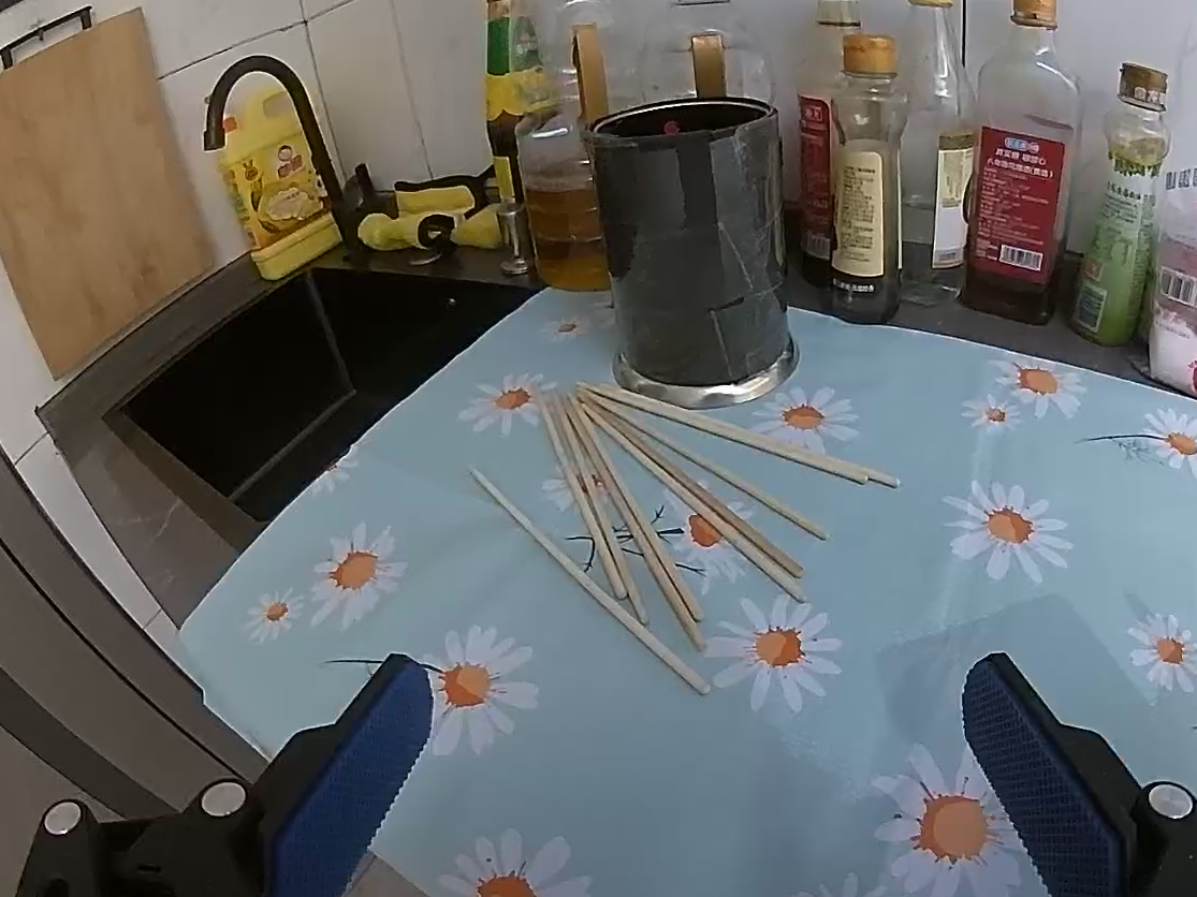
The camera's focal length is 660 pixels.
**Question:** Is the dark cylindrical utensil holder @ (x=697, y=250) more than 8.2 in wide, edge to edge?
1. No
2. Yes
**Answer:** 1.

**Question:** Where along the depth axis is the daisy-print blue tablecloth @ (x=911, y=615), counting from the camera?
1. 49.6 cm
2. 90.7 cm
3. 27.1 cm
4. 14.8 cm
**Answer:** 3.

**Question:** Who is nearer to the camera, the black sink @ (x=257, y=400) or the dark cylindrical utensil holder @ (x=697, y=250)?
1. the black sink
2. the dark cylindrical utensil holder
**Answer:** 2.

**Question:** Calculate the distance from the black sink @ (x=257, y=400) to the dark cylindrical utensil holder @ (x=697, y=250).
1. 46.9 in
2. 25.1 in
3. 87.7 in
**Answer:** 2.

